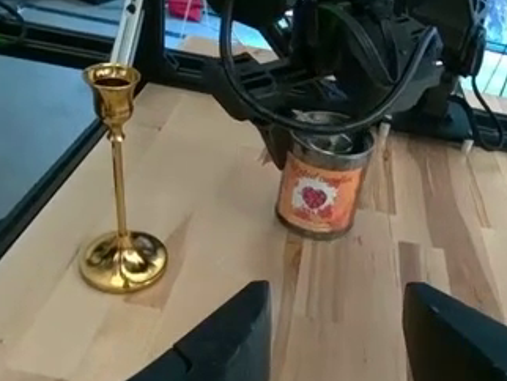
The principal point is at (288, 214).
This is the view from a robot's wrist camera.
Q: Along the camera's axes (x right, y down, z forward), how many m is the orange label from the gripper's fingertips in x, in y, and in z? Make each value positive if it lies on that axis's positive side of the fingertips.
A: (0.006, -0.031, 0.328)
